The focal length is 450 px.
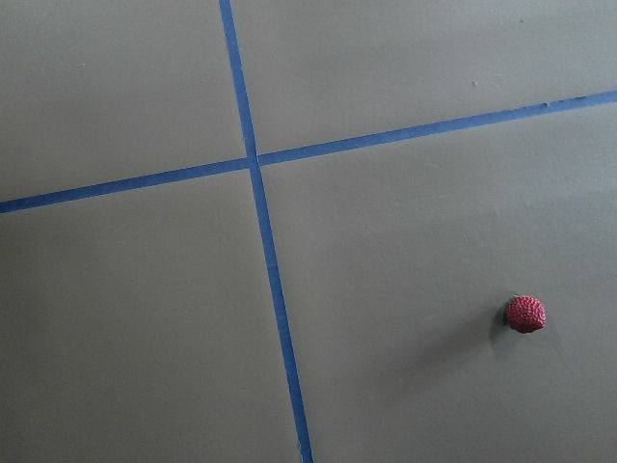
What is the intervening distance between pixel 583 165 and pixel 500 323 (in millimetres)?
157

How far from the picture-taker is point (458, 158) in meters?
0.395

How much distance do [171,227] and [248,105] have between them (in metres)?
0.127

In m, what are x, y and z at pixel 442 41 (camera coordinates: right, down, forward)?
(0.118, -0.171, 0.398)

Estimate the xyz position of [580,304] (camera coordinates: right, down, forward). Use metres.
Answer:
(0.237, 0.061, 0.390)

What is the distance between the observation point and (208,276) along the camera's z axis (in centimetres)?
39.2

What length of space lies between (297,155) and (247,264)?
0.346 ft

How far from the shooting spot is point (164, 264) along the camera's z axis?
0.392 m

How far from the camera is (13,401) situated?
388mm

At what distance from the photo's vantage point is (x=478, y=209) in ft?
1.290

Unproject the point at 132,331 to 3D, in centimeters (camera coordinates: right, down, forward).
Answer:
(-15.3, 8.5, 39.0)

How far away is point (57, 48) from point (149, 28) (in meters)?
0.085

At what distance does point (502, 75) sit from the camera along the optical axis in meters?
0.397

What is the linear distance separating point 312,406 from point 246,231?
163 mm

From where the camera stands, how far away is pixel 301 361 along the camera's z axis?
1.277ft

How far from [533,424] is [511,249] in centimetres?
15.3

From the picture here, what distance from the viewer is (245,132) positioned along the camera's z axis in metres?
0.395

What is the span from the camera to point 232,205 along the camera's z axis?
1.291 ft
